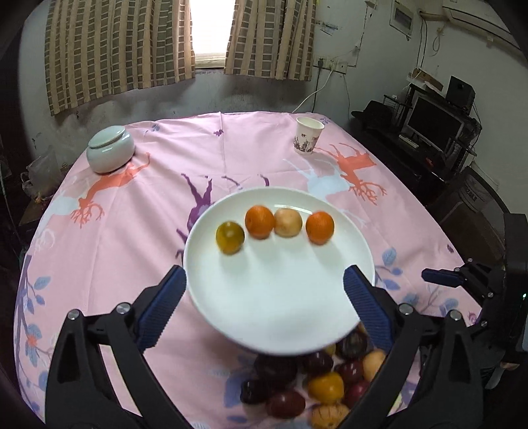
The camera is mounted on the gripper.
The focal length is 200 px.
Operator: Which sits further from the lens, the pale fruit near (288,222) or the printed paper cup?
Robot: the printed paper cup
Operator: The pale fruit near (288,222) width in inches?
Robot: 1.6 inches
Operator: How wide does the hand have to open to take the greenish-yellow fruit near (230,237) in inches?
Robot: 1.5 inches
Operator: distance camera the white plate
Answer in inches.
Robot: 9.3 inches
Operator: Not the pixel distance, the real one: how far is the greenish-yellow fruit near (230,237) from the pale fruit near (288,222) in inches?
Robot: 3.4 inches
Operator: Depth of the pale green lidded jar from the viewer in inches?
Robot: 14.0 inches
